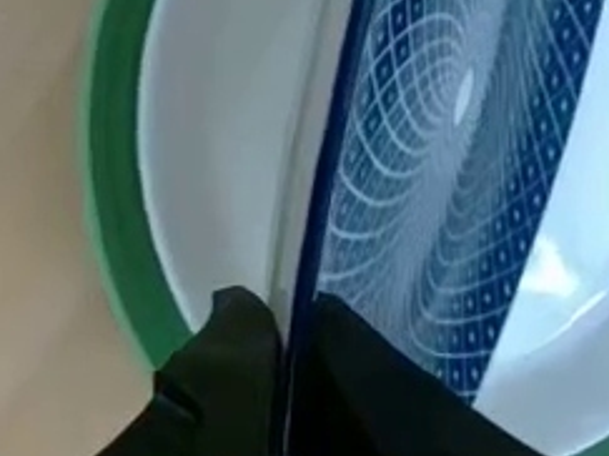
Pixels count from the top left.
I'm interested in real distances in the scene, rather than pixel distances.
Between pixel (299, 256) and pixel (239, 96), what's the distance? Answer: 15.2 cm
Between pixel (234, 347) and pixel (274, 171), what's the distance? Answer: 16.5 cm
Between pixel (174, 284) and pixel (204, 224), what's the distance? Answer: 2.3 cm
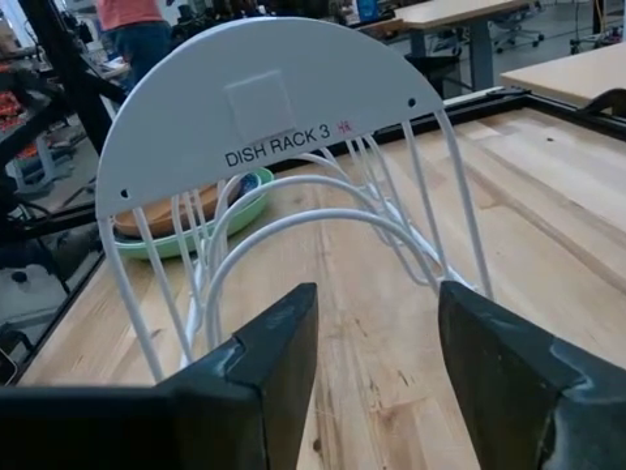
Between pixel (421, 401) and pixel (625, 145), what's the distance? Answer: 45.7 cm
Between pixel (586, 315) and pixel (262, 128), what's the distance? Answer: 26.6 cm
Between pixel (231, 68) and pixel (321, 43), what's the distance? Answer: 4.1 cm
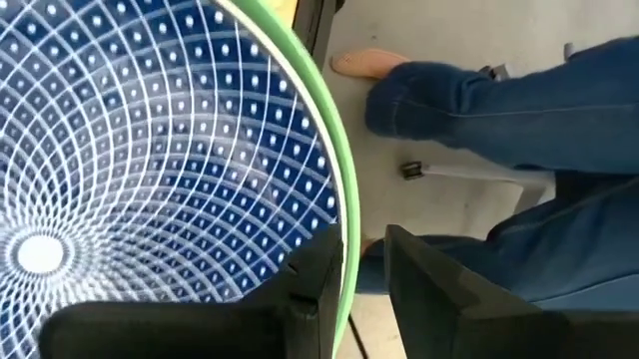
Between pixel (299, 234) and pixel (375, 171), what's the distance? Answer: 67.0 cm
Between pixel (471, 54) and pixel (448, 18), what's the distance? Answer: 11.3 cm
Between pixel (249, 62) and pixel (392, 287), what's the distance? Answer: 9.7 cm
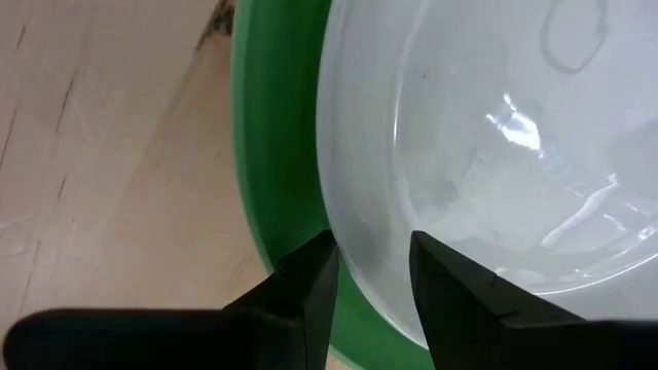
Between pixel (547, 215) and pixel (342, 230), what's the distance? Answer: 8.5 cm
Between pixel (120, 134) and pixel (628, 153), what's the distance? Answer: 18.2 cm
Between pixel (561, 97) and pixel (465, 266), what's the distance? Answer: 8.1 cm
